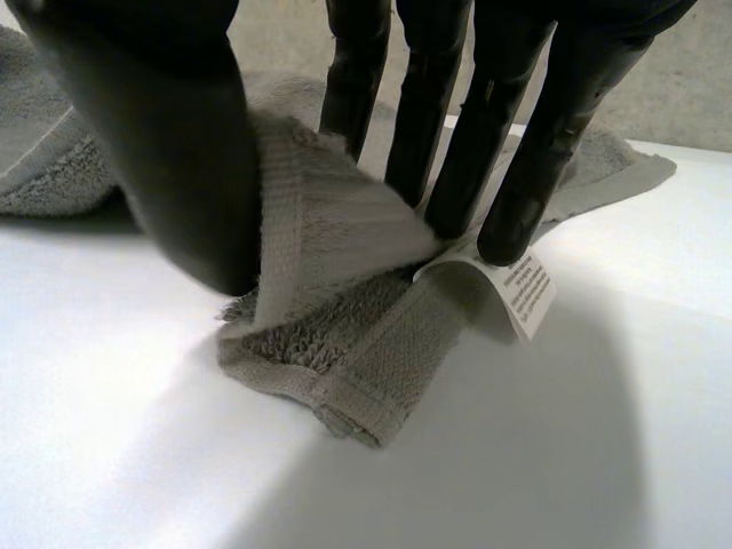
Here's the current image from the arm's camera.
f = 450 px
Prompt: The point at (693, 57) or the point at (276, 60): which one is farther away from the camera? Reply in plain English.
Response: It would be the point at (276, 60).

Prompt: The point at (657, 56) — depth? No need to be exact. Reply in plain English.
Response: It's roughly 22in from the lens.

Prompt: How far off is the point at (687, 151) from whoever took this picture? No need to be exact. Reply in plain English.
Response: Roughly 22in.

